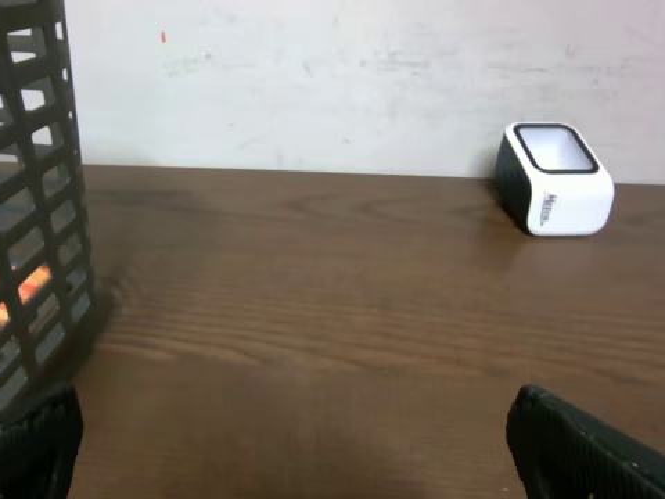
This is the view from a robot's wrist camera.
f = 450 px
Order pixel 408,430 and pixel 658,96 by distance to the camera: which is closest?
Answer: pixel 408,430
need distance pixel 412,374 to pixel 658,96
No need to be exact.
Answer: 498 mm
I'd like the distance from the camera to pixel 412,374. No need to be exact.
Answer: 320 mm
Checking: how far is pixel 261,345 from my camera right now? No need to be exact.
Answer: 333 mm
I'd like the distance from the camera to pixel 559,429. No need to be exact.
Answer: 81 mm
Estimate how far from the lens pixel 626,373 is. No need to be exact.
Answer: 336 mm
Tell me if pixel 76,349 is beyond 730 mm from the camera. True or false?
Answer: false
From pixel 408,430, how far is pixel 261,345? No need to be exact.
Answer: 119 mm
